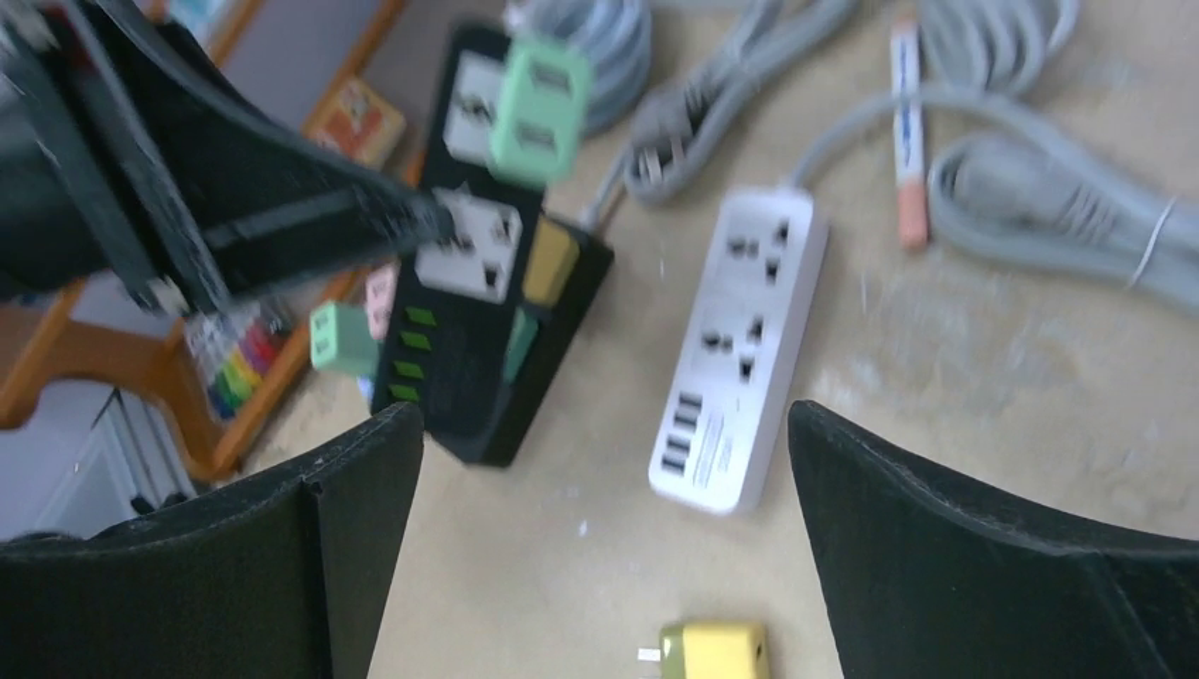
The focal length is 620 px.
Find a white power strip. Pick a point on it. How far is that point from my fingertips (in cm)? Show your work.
Where the fingertips would meet: pixel (604, 412), depth ~ 15.0 cm
White power strip: pixel (721, 418), depth ~ 29.3 cm
Forward = object depth - fingertip depth = 29.3 - 15.0 = 14.3 cm
Right of the fingertips ~ 5.4 cm
Down from the fingertips ~ 1.7 cm
Straight-line distance = sqrt(forward**2 + right**2 + down**2) = sqrt(14.3**2 + 5.4**2 + 1.7**2) = 15.4 cm
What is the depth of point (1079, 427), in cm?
24.8
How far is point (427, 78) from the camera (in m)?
0.516
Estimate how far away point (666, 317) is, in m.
0.354
